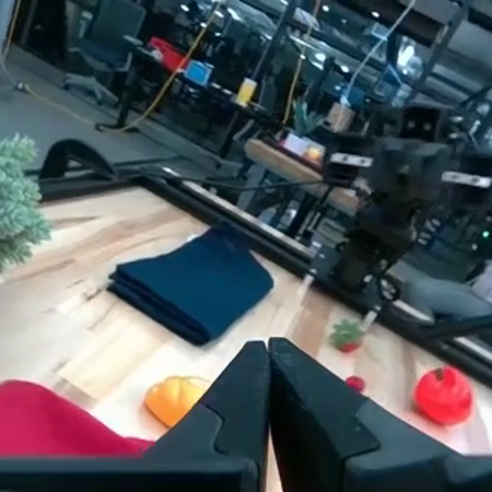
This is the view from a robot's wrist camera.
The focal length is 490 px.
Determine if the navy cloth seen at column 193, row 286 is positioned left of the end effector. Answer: yes
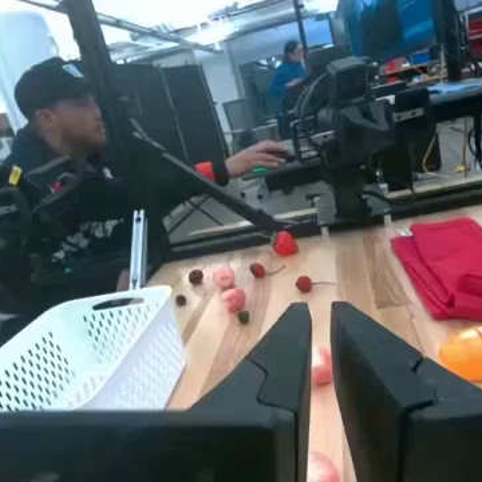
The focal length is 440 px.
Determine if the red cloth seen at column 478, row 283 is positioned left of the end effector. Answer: no
